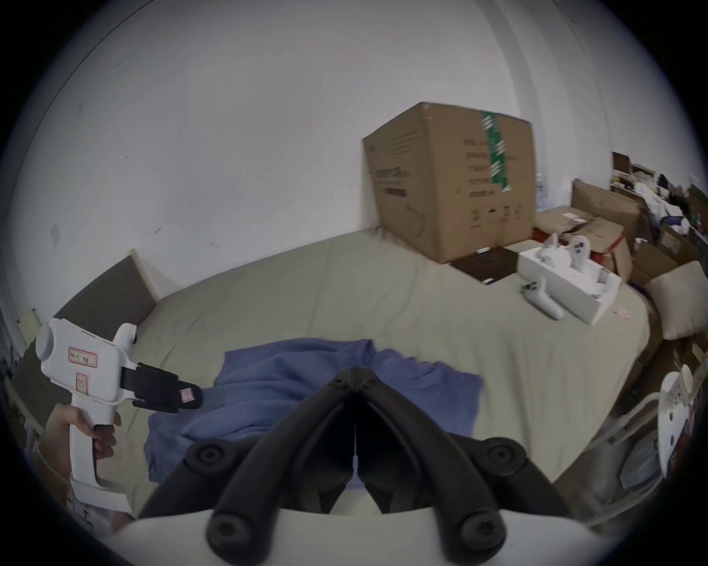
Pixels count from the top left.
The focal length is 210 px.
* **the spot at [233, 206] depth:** 911 mm
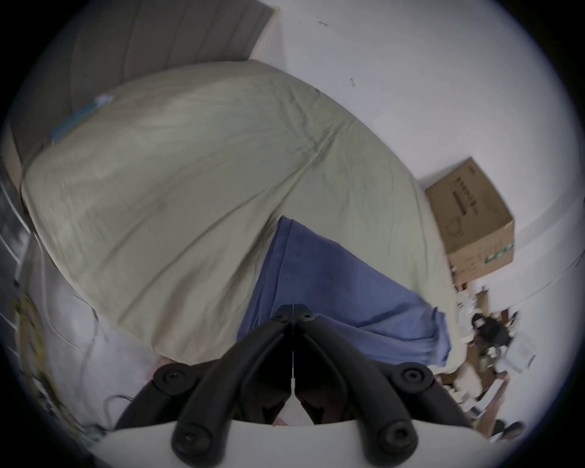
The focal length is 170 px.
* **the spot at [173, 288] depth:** 129 mm
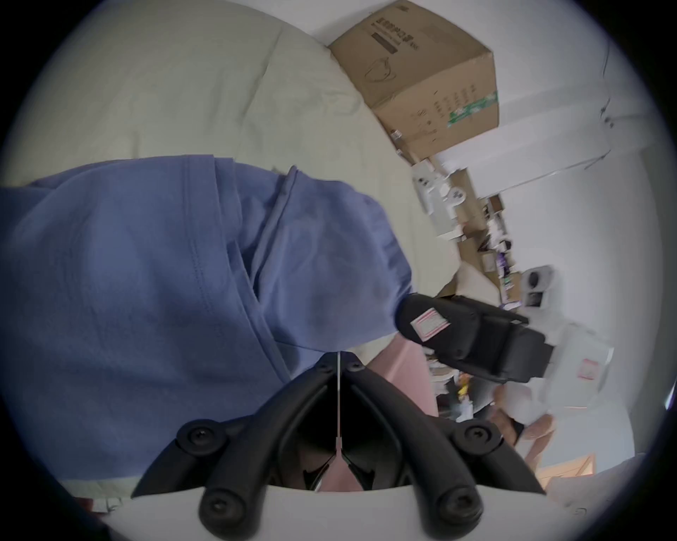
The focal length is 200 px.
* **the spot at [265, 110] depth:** 161 mm
